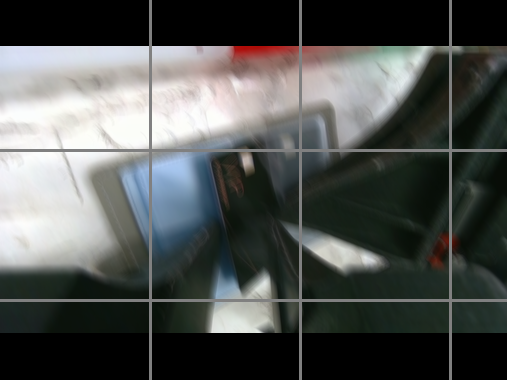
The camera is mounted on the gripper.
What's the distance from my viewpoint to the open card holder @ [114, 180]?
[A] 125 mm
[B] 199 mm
A
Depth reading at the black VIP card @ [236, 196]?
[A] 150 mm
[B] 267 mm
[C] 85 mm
A
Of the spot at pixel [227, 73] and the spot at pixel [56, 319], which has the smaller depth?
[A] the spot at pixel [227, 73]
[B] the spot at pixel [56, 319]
B
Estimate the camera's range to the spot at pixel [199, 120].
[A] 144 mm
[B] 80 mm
A
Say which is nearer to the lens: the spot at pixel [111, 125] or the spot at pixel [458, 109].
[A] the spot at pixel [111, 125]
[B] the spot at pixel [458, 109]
B
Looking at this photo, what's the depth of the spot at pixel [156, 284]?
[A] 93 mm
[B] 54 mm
B
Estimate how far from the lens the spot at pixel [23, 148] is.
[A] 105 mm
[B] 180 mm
A
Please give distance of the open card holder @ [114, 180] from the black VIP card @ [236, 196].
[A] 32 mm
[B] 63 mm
B
